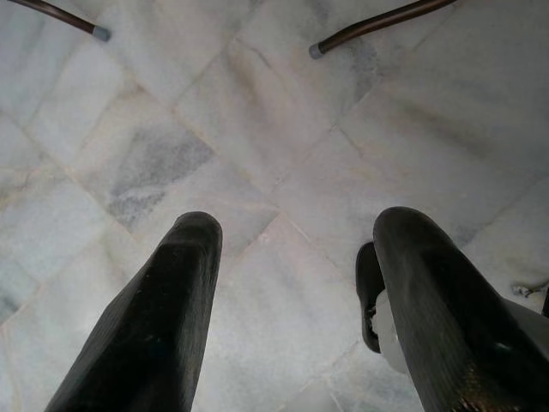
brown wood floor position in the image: not in the image
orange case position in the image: not in frame
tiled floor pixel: (257, 112)
